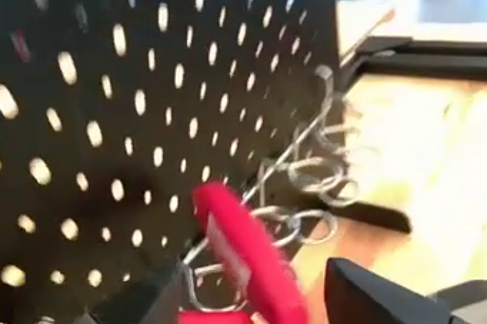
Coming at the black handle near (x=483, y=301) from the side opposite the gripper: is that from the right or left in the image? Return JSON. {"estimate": "right"}
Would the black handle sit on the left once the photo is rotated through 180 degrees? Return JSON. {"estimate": "yes"}
